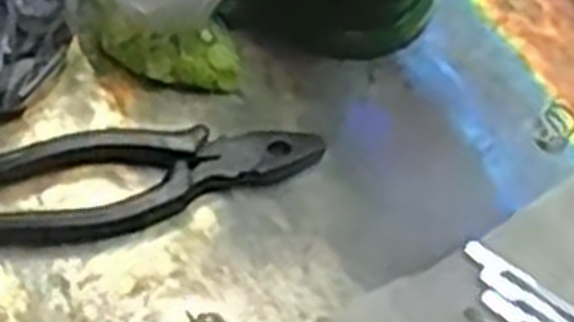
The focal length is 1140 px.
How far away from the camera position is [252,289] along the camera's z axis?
1.653ft

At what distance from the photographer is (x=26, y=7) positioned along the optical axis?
20.26 inches

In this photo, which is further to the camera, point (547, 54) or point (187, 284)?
point (547, 54)

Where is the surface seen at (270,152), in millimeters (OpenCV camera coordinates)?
(-8, -4, 534)

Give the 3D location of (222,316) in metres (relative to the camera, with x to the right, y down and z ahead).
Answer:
(-0.028, 0.068, 0.495)

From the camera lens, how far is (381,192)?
540mm

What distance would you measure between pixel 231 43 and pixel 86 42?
0.239ft

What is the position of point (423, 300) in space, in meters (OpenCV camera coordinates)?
(0.058, 0.060, 0.495)

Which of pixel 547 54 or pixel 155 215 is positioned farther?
pixel 547 54

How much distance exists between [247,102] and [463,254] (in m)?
0.126

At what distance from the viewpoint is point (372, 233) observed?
52.8cm

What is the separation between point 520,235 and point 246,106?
142mm

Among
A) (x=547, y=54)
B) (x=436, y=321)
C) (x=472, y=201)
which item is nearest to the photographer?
(x=436, y=321)

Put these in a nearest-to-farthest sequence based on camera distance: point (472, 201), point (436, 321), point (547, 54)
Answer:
point (436, 321) < point (472, 201) < point (547, 54)

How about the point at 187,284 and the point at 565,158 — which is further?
the point at 565,158

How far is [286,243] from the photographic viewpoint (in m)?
0.518

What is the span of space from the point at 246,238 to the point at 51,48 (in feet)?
0.430

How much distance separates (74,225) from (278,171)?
3.86 inches

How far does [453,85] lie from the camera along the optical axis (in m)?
0.584

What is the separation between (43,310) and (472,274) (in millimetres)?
191

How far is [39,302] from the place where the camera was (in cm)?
48.2

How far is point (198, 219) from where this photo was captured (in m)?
0.519

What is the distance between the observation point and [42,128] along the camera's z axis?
529mm
